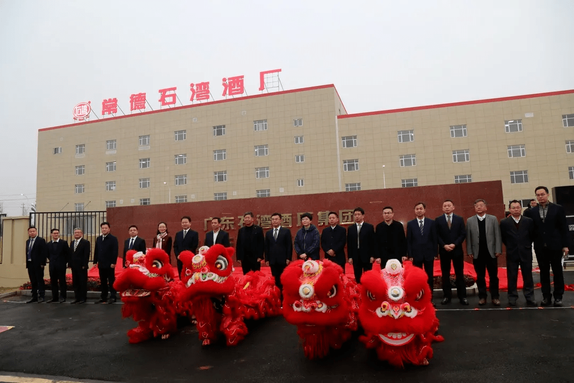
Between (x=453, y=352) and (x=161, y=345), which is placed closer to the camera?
(x=453, y=352)

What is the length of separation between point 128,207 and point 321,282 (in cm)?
908

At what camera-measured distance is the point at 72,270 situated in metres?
7.57

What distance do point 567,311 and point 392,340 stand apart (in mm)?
3184

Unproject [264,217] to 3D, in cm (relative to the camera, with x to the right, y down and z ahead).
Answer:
(-58, 67, 986)

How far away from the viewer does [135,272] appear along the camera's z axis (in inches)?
175

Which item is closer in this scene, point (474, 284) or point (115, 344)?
point (115, 344)

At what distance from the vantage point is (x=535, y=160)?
78.5ft

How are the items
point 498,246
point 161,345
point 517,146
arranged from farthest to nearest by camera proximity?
point 517,146, point 498,246, point 161,345

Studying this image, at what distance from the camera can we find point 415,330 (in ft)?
10.5

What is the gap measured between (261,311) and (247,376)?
1561mm

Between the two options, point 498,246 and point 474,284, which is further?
point 474,284

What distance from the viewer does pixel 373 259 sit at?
575cm

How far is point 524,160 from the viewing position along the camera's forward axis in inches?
947

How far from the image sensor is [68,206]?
103 feet

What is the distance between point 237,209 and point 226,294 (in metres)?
5.84

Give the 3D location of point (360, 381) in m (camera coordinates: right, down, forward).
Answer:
(0.61, 1.58, 3.20)

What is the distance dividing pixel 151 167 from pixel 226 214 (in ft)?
69.8

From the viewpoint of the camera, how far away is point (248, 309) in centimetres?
471

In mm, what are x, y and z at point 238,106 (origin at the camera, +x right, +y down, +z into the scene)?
(-3517, -6131, 27797)

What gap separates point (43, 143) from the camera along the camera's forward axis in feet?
107

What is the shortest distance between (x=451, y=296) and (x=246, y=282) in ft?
10.7

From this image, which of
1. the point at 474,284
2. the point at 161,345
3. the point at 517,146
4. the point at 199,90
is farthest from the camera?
the point at 199,90
